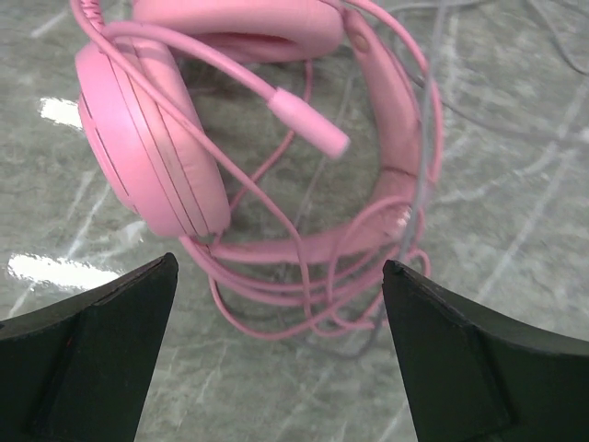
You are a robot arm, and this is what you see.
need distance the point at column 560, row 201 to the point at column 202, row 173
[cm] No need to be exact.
About 32 cm, straight-line.
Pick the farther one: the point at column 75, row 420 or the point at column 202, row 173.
The point at column 202, row 173, I'd say.
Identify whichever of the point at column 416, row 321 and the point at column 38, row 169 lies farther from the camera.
The point at column 38, row 169 is the more distant one.
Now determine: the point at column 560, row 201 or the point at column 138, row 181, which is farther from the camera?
The point at column 560, row 201 sits farther back.
